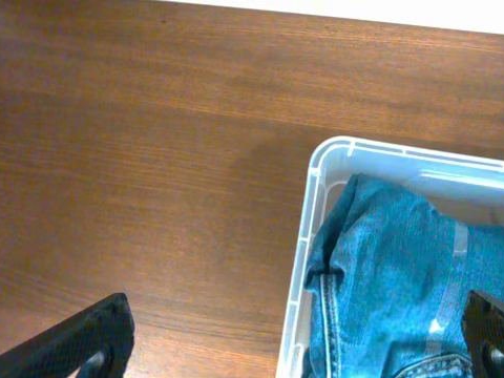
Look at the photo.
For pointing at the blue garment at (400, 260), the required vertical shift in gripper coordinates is down.
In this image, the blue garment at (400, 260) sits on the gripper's right.
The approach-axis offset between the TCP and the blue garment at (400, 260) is 17.4 cm.
